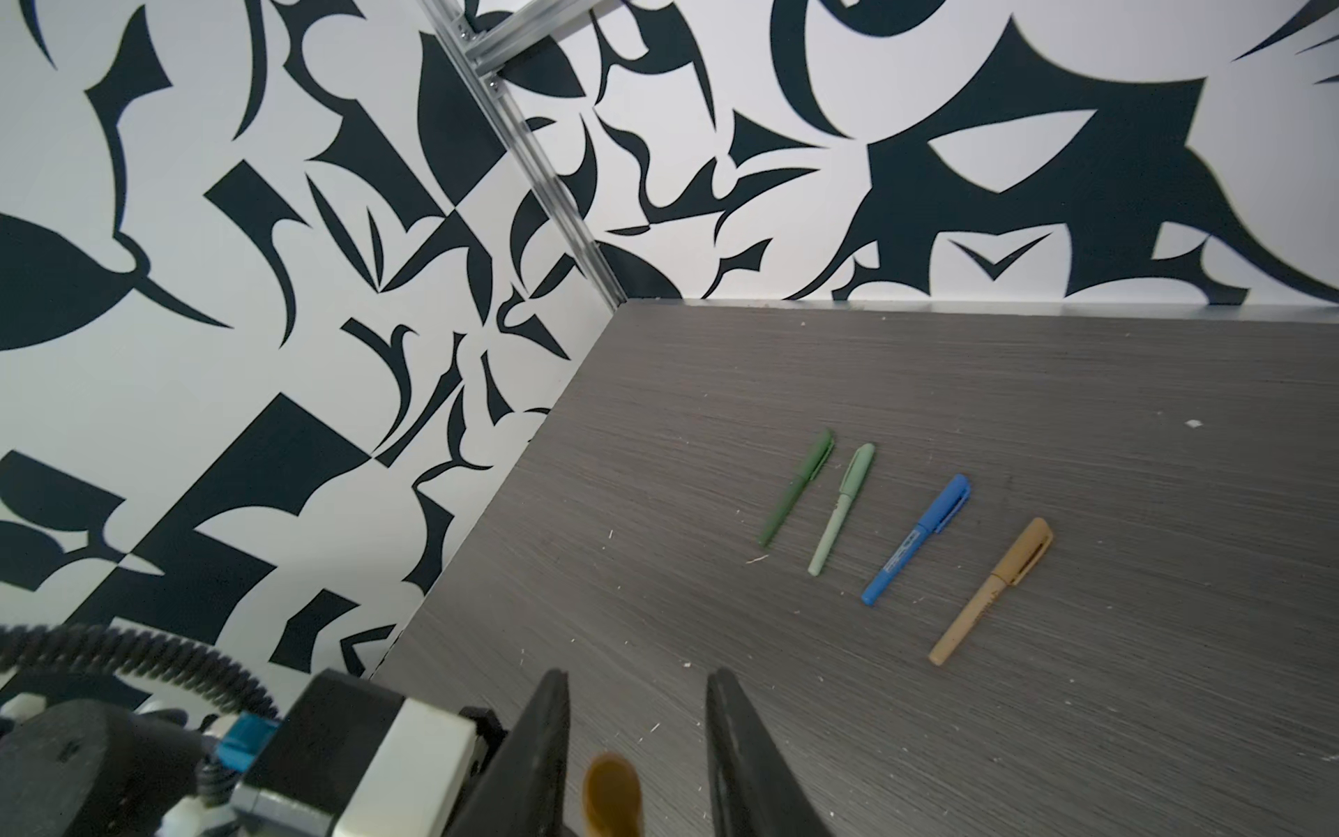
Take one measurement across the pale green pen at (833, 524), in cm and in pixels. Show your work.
Real size: about 13.7 cm
Opposite edges: (812, 574), (869, 443)
Size in pixels = sqrt((869 - 812)^2 + (574 - 443)^2) = 143 px
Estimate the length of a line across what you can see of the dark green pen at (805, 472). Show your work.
Real size: about 13.9 cm
Opposite edges: (761, 546), (831, 431)
Size in pixels = sqrt((831 - 761)^2 + (546 - 431)^2) = 135 px
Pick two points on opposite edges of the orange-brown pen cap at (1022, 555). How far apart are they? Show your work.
Real size: about 5.5 cm
Opposite edges: (1003, 580), (1047, 524)
Size in pixels = sqrt((1047 - 1003)^2 + (580 - 524)^2) = 71 px
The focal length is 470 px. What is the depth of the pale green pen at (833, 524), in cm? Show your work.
Distance from the camera = focal length * real size / size in pixels = 470 * 13.7 / 143 = 45.0 cm
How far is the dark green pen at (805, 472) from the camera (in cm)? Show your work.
Distance from the camera = focal length * real size / size in pixels = 470 * 13.9 / 135 = 48.4 cm
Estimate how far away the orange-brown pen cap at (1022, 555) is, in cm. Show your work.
Distance from the camera = focal length * real size / size in pixels = 470 * 5.5 / 71 = 36.4 cm
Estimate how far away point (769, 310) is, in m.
0.672
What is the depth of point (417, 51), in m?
0.617
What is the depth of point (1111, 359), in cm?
42.2
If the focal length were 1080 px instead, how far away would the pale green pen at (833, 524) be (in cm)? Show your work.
Distance from the camera = focal length * real size / size in pixels = 1080 * 13.7 / 143 = 103.5 cm
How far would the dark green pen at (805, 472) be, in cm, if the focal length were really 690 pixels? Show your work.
Distance from the camera = focal length * real size / size in pixels = 690 * 13.9 / 135 = 71.0 cm
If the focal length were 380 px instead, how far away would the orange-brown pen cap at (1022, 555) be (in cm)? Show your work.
Distance from the camera = focal length * real size / size in pixels = 380 * 5.5 / 71 = 29.4 cm
